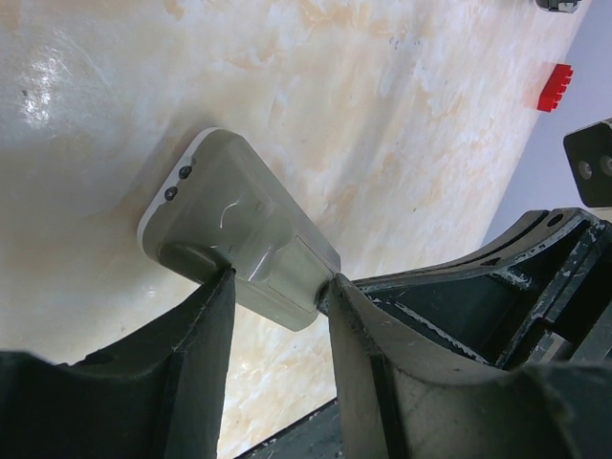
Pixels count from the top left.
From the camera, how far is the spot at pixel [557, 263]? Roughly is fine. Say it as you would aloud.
one hundred eighty-three millimetres
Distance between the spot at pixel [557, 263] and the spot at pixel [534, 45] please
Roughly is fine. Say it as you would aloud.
three hundred ninety-three millimetres
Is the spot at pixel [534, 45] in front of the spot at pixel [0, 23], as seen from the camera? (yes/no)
no
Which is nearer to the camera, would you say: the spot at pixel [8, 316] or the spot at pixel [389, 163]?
the spot at pixel [8, 316]
